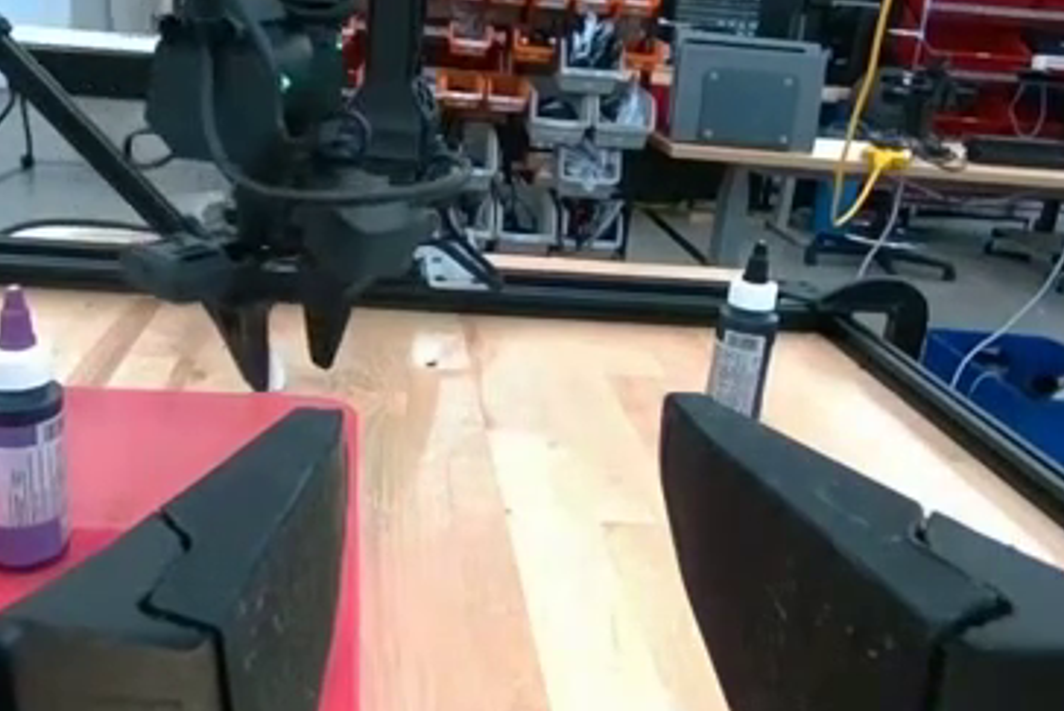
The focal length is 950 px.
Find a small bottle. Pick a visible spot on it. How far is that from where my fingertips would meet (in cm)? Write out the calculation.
Where the fingertips would meet: pixel (501, 427), depth ≈ 10.9 cm
Small bottle: pixel (19, 396), depth ≈ 37.9 cm
Forward = object depth − fingertip depth = 37.9 − 10.9 = 27.0 cm
Right of the fingertips ≈ -16.7 cm
Down from the fingertips ≈ 3.4 cm
Distance = √(forward² + right² + down²) = √(27.0² + (-16.7)² + 3.4²) = 31.9 cm
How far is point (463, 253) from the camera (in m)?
0.789
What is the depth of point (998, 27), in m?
3.177
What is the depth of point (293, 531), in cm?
7.4
